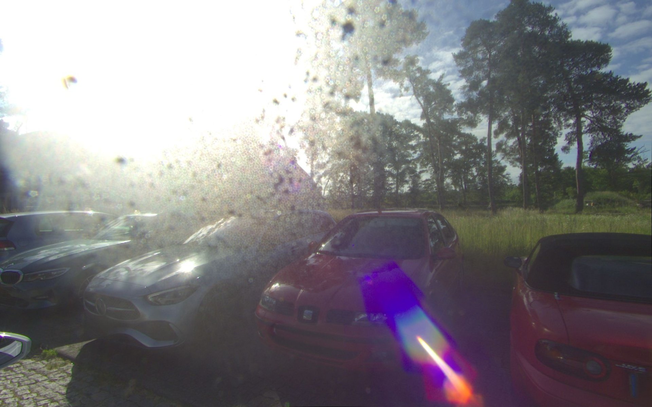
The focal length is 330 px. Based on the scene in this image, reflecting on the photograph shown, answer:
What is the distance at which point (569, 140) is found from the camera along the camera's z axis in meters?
35.4

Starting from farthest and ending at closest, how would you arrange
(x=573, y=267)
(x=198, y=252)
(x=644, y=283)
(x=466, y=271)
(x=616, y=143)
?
(x=616, y=143) > (x=466, y=271) > (x=198, y=252) > (x=644, y=283) > (x=573, y=267)

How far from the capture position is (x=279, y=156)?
15.1m

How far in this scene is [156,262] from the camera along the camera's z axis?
397 centimetres

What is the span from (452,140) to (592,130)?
18094 millimetres

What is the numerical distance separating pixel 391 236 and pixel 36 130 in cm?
2758

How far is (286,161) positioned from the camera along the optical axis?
49.0 ft

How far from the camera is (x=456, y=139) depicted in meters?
52.8

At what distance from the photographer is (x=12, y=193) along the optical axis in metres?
67.2

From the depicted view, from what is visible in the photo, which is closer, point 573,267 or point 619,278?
point 573,267

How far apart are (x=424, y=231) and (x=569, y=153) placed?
1615 inches

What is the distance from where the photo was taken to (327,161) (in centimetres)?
5879

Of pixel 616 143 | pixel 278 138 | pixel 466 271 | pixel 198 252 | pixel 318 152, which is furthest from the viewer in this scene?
pixel 616 143

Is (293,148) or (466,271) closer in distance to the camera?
(466,271)

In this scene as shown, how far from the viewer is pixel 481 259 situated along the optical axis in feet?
23.5

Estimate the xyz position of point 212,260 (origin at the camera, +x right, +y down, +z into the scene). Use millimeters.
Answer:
(-1368, 586, 3996)

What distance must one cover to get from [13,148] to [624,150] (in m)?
52.4

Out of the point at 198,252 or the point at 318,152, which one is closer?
the point at 198,252

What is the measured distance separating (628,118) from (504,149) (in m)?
13.5

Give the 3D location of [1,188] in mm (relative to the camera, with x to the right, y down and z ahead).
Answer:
(-67882, -4321, 69749)

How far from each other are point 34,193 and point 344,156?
58804 mm

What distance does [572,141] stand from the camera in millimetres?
35458

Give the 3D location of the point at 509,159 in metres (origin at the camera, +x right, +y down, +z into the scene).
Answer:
(27.28, -7.17, 49.65)
